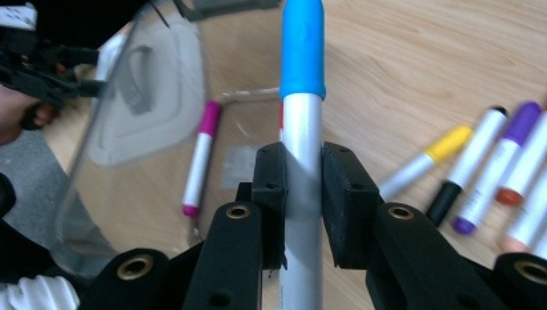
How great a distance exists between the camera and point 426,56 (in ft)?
1.024

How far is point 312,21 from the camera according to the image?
0.117 metres

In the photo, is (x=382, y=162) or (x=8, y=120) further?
(x=8, y=120)

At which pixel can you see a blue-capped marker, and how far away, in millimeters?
(301,96), 107 millimeters

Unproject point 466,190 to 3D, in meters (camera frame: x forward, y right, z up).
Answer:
(0.242, 0.163, -0.030)

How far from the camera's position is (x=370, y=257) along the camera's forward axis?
0.248 ft

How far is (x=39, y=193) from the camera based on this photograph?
4.079 ft

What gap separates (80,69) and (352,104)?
0.445m

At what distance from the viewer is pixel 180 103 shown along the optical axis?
1.200ft

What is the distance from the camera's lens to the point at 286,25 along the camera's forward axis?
0.122 m

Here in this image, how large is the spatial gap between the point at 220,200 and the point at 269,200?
22.9 cm

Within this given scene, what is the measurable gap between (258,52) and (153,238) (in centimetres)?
25.7

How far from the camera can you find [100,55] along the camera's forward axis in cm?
45.6

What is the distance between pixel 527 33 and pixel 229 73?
12.86 inches

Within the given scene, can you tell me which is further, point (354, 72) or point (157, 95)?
point (157, 95)

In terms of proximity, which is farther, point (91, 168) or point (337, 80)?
point (337, 80)

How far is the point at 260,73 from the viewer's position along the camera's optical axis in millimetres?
362

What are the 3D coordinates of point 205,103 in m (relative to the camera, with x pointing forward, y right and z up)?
(0.356, -0.083, 0.064)
